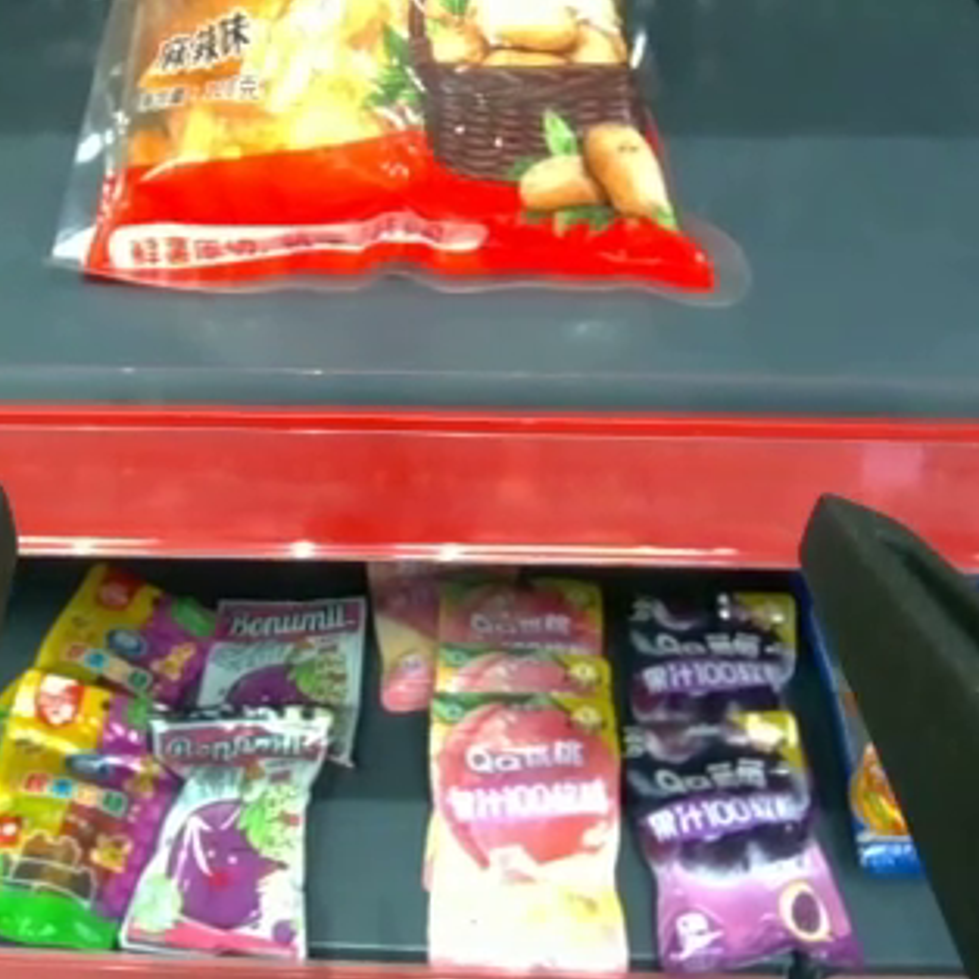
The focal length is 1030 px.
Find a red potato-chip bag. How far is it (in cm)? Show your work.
Position in the image: (350, 135)
Endpoints: (84, 136), (658, 146)
Apparent size = sqrt((658 - 84)^2 + (146 - 136)^2) = 574 px
Physical size ≈ 16.4 cm
Distance from the camera = focal length * physical size / apparent size = 1030 * 16.4 / 574 = 29.4 cm
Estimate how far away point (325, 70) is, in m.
0.272
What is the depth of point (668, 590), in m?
0.720
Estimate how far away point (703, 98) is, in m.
0.373
